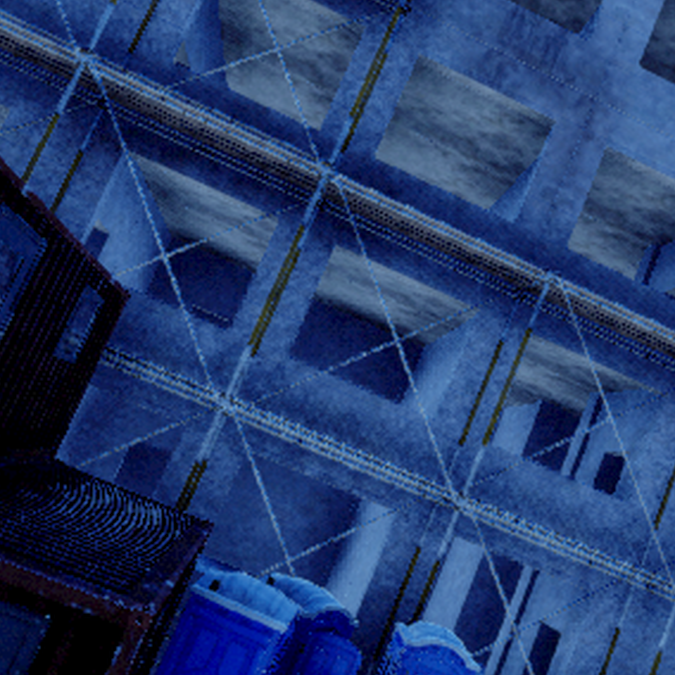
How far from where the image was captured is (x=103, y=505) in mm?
8957

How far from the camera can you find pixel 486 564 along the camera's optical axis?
2111cm

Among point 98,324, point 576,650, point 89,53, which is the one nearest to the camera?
point 98,324

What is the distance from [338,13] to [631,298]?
7.64 meters

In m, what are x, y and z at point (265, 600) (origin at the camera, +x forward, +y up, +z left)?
(8.51, -3.00, 0.80)

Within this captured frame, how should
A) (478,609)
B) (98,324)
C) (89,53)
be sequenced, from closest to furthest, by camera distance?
(98,324) < (89,53) < (478,609)

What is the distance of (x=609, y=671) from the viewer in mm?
13277

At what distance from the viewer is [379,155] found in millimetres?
20885

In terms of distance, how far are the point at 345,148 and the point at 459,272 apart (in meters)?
3.02

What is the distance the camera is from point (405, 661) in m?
10.3

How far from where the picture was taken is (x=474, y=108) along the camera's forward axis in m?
16.5

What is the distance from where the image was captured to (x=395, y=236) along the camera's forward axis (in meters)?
14.1

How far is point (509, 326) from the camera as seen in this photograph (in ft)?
45.2

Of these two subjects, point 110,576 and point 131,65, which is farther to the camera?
point 131,65

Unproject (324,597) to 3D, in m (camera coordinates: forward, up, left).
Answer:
(9.87, -3.47, 0.14)

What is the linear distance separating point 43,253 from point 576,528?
10308mm

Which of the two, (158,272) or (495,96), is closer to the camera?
(495,96)

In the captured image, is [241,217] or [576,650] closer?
[576,650]

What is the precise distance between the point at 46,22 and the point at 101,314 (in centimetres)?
649

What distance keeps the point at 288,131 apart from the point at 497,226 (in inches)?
166

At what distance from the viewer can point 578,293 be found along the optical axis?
12.4 metres

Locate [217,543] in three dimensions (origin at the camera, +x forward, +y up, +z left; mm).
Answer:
(20742, -5696, 3215)

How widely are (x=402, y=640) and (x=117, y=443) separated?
40.7 ft
